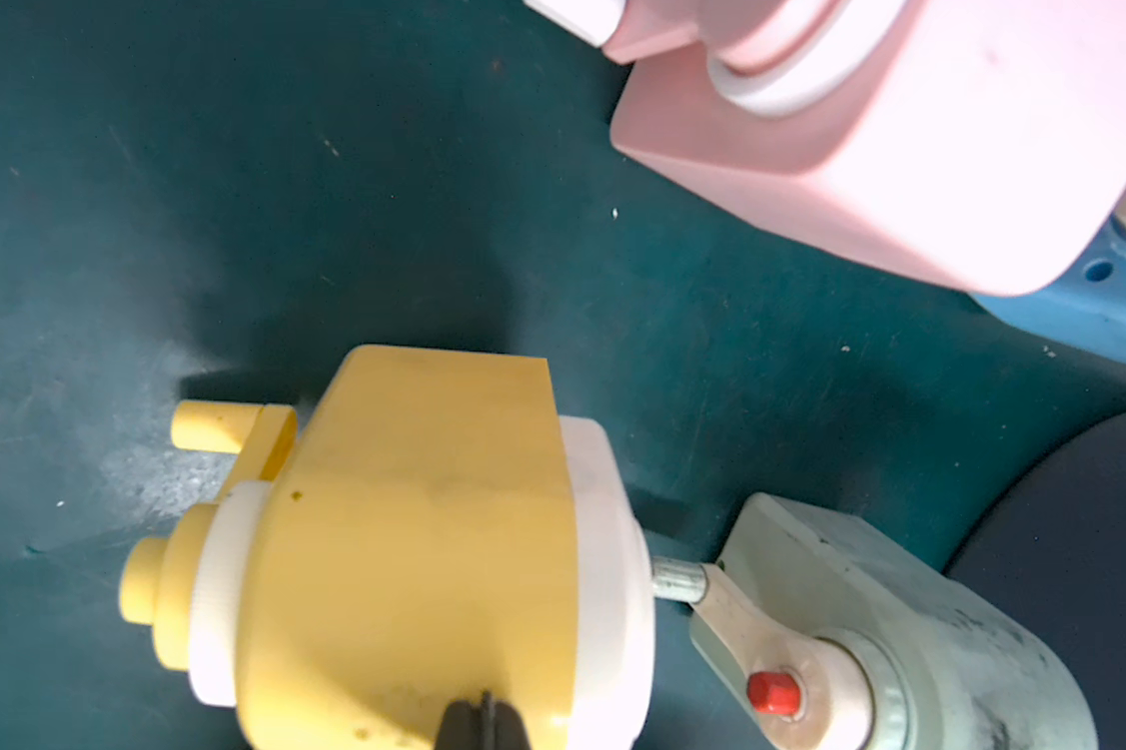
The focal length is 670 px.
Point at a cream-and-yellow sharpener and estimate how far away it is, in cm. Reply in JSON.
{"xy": [411, 565], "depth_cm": 9.9}
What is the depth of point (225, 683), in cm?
10.3
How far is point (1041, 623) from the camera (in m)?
0.235
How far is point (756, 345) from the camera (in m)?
0.205
